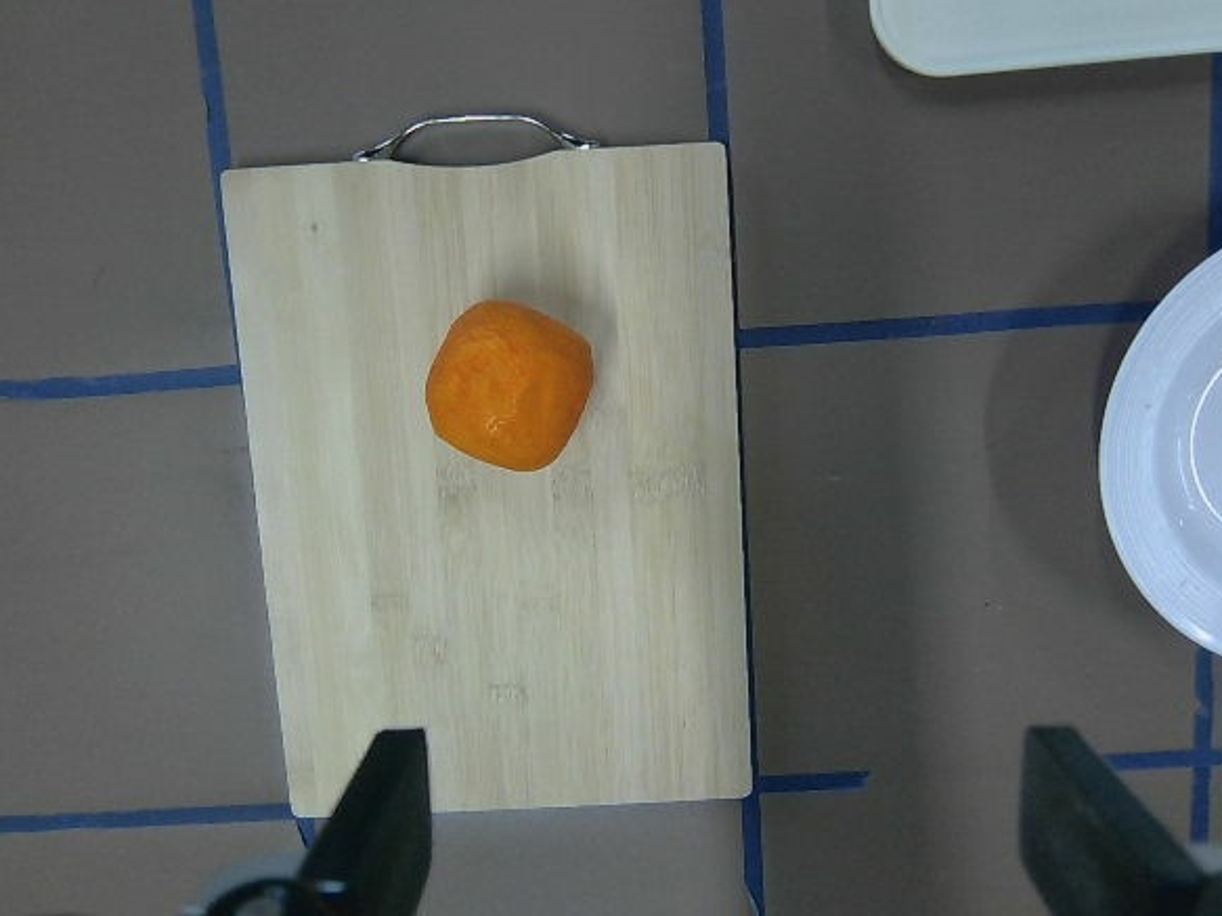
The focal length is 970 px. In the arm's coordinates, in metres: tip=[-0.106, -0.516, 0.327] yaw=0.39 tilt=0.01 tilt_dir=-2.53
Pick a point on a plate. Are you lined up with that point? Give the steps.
Plate: pixel (1204, 418)
Where the gripper would land: (675, 457)
Error right in the image ≈ 0.258 m
Error up in the image ≈ 0.014 m
Image right, in the arm's axes = (cos(yaw), sin(yaw)) = (cos(0.39), sin(0.39)) = (0.925, 0.380)
Image up, in the arm's axes = (-sin(yaw), cos(yaw)) = (-0.380, 0.925)
Move = error right * image right + error up * image up = 0.258 * (0.925, 0.380) + 0.014 * (-0.380, 0.925) = (0.233, 0.111) m
Target = tip + move = (-0.106, -0.516) + (0.233, 0.111) = (0.127, -0.405) m
Distance to move = sqrt(0.233^2 + 0.111^2) = 0.258 m
Lined up (within 0.02 m)? 0.258 >= 0.02, so no
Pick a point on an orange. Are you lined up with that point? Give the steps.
Orange: pixel (514, 372)
Where the gripper would land: (675, 457)
Error right in the image ≈ -0.069 m
Error up in the image ≈ 0.049 m
Image right, in the arm's axes = (cos(yaw), sin(yaw)) = (cos(0.39), sin(0.39)) = (0.925, 0.380)
Image up, in the arm's axes = (-sin(yaw), cos(yaw)) = (-0.380, 0.925)
Move = error right * image right + error up * image up = -0.069 * (0.925, 0.380) + 0.049 * (-0.380, 0.925) = (-0.082, 0.019) m
Target = tip + move = (-0.106, -0.516) + (-0.082, 0.019) = (-0.188, -0.497) m
Distance to move = sqrt((-0.082)^2 + 0.019^2) = 0.084 m
Lined up (within 0.02 m)? 0.084 >= 0.02, so no
